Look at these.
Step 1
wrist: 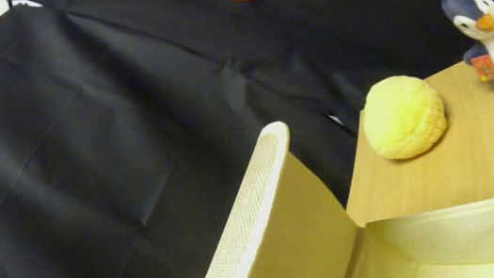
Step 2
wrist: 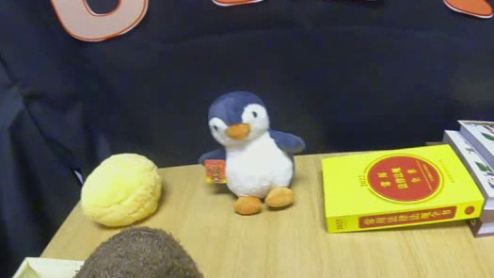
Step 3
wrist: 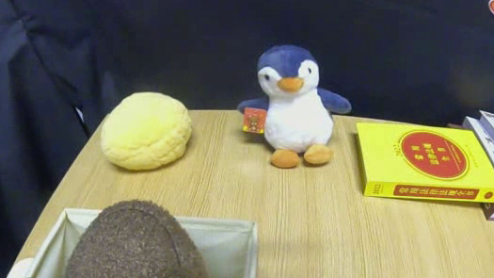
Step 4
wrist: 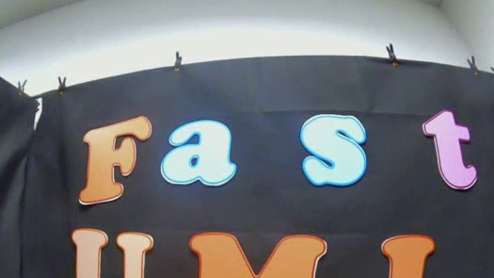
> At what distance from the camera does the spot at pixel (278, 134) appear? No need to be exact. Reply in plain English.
It's about 1003 millimetres away.
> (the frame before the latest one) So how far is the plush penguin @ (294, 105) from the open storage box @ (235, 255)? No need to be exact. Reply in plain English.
That's roughly 329 millimetres.
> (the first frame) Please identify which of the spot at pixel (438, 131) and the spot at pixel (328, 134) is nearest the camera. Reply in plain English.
The spot at pixel (438, 131) is closest.
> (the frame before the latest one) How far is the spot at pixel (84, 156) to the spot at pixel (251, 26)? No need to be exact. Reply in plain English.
approx 497 millimetres
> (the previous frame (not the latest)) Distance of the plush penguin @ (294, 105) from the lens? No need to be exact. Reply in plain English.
513 millimetres.
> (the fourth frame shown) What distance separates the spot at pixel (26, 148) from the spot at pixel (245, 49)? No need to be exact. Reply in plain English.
Close to 1159 millimetres.
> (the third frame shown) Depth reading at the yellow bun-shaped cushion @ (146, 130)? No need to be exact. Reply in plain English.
It's 493 millimetres away.
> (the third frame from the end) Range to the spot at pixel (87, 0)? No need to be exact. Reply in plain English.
The spot at pixel (87, 0) sits about 670 millimetres away.
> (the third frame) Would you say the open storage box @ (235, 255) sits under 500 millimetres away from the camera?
yes
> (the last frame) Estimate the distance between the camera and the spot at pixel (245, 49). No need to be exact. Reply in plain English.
1434 millimetres.
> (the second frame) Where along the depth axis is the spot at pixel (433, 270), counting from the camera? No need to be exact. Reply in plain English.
Maybe 353 millimetres.
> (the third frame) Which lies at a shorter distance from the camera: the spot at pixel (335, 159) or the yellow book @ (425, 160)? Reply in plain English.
The nearer one is the yellow book @ (425, 160).
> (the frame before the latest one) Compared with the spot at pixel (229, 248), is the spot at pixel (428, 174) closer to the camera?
no
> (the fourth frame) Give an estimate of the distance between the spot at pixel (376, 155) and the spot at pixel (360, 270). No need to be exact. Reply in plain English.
Approximately 400 millimetres.
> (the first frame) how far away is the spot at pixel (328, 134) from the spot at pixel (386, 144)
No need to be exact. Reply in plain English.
490 millimetres or so.
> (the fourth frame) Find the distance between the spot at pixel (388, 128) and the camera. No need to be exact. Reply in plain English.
The spot at pixel (388, 128) sits about 964 millimetres away.
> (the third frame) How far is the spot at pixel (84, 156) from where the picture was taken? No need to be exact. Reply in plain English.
Close to 595 millimetres.
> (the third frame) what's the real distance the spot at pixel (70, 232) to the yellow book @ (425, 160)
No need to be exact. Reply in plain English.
I get 545 millimetres.
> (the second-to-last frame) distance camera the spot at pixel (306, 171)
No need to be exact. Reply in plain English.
I'd say 538 millimetres.
